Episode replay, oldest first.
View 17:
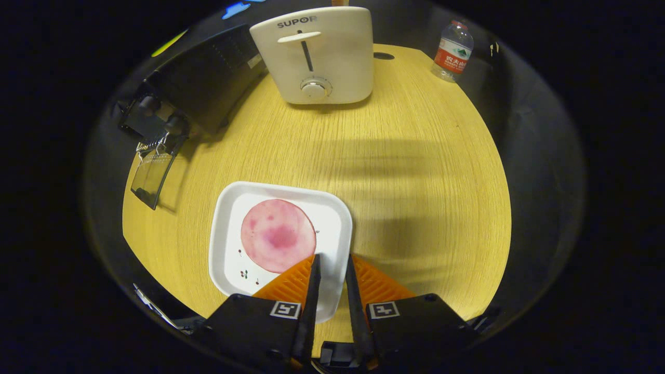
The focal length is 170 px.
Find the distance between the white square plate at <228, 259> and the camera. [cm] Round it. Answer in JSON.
{"estimate_cm": 15}

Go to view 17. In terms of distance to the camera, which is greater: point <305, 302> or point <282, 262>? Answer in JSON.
{"estimate": "point <282, 262>"}

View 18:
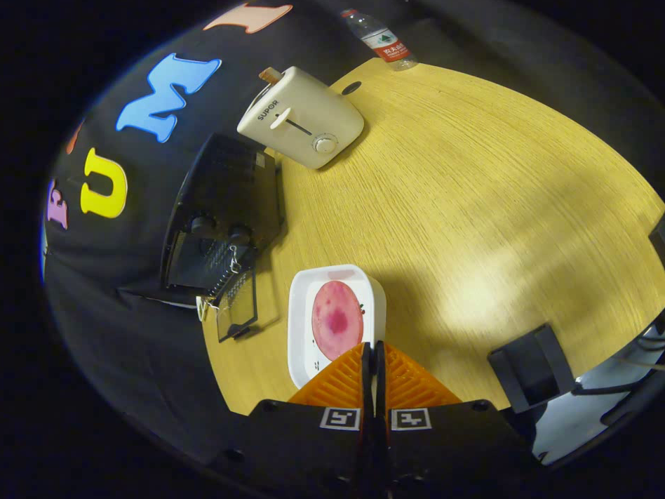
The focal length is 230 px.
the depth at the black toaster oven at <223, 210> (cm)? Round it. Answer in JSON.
{"estimate_cm": 31}

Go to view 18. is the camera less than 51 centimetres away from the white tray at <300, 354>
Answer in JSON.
{"estimate": true}

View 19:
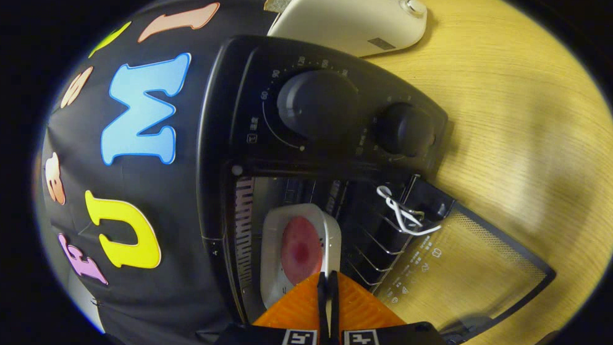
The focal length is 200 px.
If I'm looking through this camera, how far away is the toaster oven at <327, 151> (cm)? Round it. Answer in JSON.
{"estimate_cm": 11}

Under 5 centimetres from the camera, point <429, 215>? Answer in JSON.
{"estimate": false}

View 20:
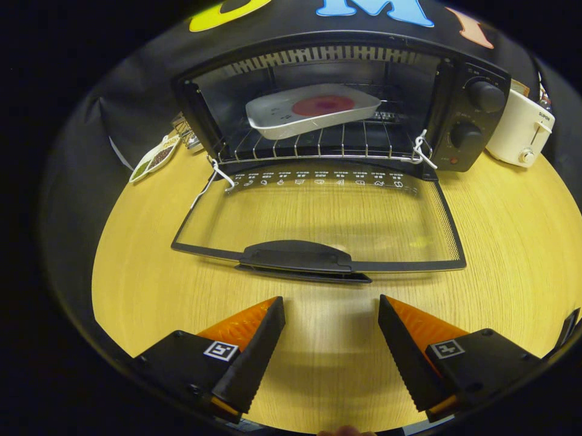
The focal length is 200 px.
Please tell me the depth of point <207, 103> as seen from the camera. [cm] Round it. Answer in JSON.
{"estimate_cm": 18}

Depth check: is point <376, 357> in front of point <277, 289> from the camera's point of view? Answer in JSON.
{"estimate": true}

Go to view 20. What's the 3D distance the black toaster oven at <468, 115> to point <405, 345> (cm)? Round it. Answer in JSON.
{"estimate_cm": 22}

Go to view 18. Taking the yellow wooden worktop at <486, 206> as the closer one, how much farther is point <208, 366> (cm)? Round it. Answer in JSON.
{"estimate_cm": 61}

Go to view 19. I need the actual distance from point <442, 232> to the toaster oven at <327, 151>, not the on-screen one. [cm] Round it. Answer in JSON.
{"estimate_cm": 15}

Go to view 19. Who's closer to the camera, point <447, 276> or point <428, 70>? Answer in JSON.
{"estimate": "point <447, 276>"}

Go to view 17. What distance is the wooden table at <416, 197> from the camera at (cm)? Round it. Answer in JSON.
{"estimate_cm": 16}

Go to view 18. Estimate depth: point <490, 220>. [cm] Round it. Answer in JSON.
{"estimate_cm": 16}

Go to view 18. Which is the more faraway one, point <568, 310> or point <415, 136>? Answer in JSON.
{"estimate": "point <415, 136>"}

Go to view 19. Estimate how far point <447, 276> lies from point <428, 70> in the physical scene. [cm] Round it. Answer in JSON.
{"estimate_cm": 27}

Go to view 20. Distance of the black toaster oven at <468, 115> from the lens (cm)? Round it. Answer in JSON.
{"estimate_cm": 10}

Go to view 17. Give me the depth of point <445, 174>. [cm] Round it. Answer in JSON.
{"estimate_cm": 16}

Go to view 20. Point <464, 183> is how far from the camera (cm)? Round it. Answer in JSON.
{"estimate_cm": 19}

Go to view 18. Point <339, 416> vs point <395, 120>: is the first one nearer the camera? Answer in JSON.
{"estimate": true}

